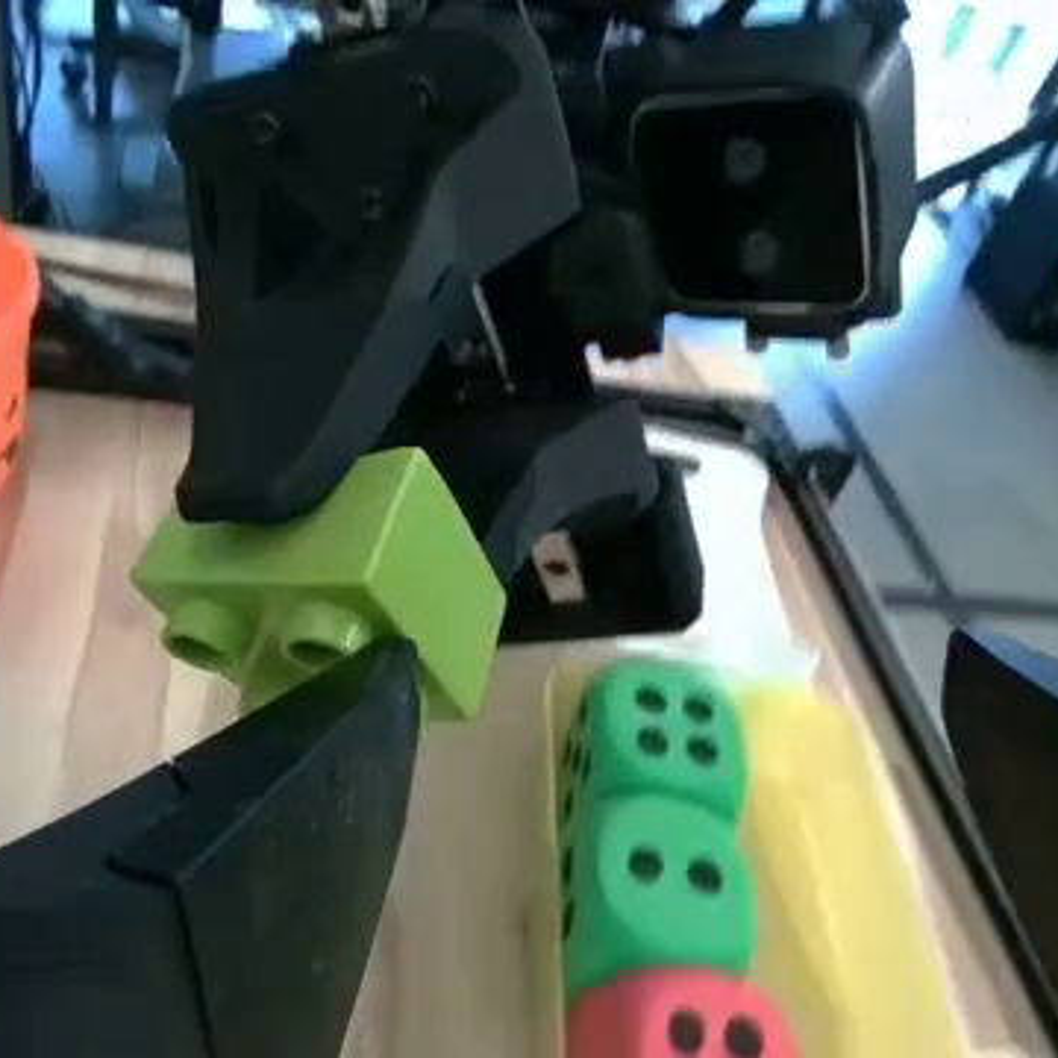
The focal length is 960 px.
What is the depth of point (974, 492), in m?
2.567
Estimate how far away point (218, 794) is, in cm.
6.9
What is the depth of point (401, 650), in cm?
10.0
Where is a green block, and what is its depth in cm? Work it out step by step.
Position in the image: (280, 598)
Edges: (182, 657), (489, 564)
Apparent span = sqrt((489 - 182)^2 + (657 - 564)^2) = 321 px
Real span ≈ 3.5 cm
Depth = focal length * real span / apparent span = 960 * 3.5 / 321 = 10.5 cm
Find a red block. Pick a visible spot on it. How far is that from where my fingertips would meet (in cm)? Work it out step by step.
Where the fingertips would meet: at (703, 690), depth ≈ 10.9 cm
Red block: at (665, 1012), depth ≈ 36.1 cm
Forward = object depth - fingertip depth = 36.1 - 10.9 = 25.2 cm
Right of the fingertips ≈ 1.1 cm
Down from the fingertips ≈ 16.5 cm
Distance = sqrt(forward^2 + right^2 + down^2) = sqrt(25.2^2 + 1.1^2 + 16.5^2) = 30.1 cm
